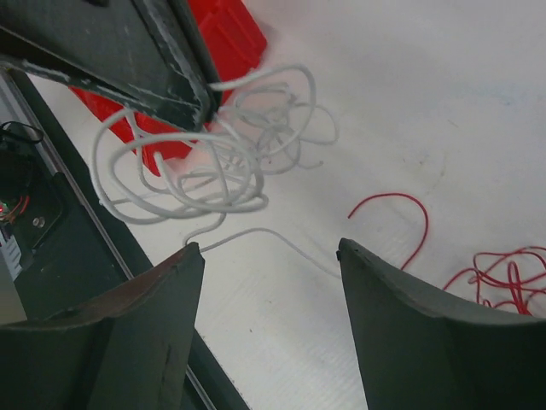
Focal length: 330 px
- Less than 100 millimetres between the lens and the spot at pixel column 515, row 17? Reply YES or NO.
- NO
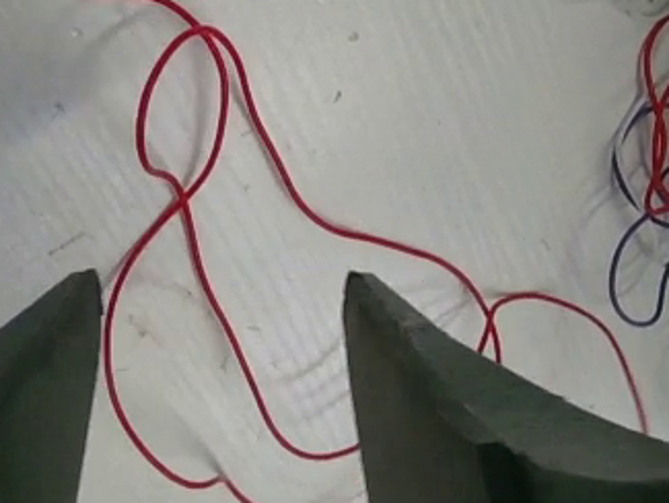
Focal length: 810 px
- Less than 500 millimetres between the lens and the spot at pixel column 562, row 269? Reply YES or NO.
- YES
